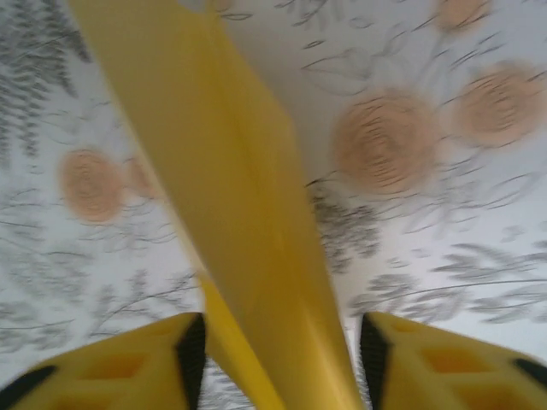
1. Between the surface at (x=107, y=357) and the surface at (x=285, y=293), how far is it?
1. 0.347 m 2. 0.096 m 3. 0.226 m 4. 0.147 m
2.
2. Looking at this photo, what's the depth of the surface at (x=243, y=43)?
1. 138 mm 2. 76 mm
1.
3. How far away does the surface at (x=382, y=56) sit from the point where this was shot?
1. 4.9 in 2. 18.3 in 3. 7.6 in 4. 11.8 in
1.
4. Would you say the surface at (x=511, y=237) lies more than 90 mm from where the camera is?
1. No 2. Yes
2.
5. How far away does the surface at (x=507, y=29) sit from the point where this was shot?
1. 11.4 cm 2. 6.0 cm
1.
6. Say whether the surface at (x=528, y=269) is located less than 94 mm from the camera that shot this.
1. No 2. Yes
1.
